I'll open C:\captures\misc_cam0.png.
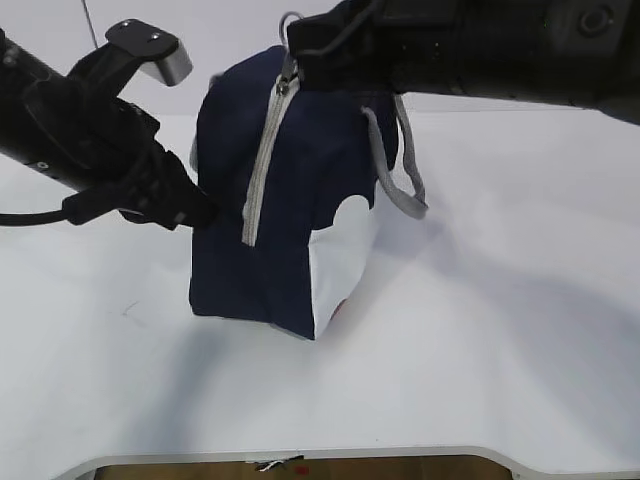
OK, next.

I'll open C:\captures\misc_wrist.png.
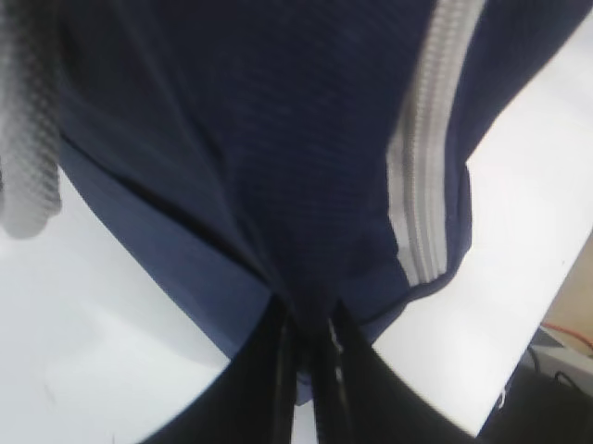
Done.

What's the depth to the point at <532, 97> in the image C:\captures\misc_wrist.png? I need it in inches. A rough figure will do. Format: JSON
{"answer_in": 13}
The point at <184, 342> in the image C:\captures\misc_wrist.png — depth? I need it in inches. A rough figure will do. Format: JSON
{"answer_in": 10}
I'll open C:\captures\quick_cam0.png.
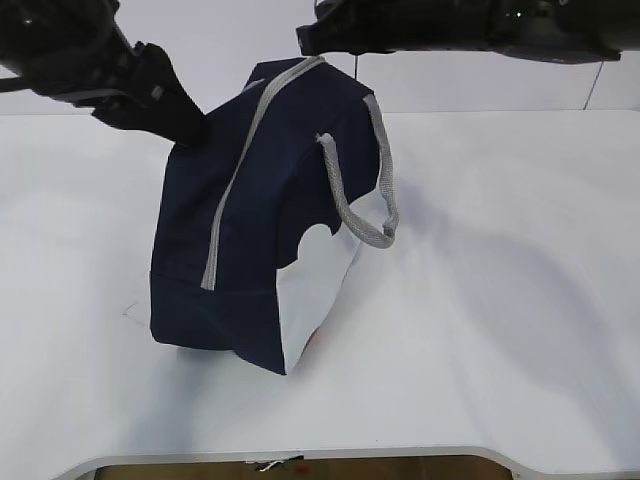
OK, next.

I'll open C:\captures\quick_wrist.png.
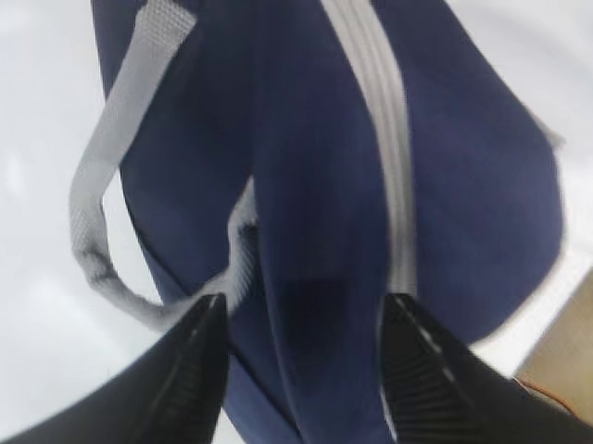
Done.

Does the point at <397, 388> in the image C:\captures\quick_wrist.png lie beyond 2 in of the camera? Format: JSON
{"answer": true}
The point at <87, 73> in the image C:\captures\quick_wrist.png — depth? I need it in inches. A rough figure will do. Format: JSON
{"answer_in": 15}
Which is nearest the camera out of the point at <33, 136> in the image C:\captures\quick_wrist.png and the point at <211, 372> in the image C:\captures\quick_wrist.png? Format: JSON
{"answer": "point at <211, 372> in the image C:\\captures\\quick_wrist.png"}
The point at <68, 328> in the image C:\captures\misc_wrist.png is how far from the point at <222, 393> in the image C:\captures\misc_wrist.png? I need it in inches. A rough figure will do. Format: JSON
{"answer_in": 8}
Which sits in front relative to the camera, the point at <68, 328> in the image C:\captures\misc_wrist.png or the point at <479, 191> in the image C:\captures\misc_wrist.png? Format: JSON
{"answer": "point at <68, 328> in the image C:\\captures\\misc_wrist.png"}
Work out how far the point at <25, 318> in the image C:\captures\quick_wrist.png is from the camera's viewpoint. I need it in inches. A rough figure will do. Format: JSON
{"answer_in": 12}
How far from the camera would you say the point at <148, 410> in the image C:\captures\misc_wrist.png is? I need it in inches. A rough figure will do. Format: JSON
{"answer_in": 10}
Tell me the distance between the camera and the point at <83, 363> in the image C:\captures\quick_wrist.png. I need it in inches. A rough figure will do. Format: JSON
{"answer_in": 12}
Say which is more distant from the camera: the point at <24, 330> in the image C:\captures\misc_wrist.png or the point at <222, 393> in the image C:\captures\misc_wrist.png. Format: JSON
{"answer": "point at <24, 330> in the image C:\\captures\\misc_wrist.png"}
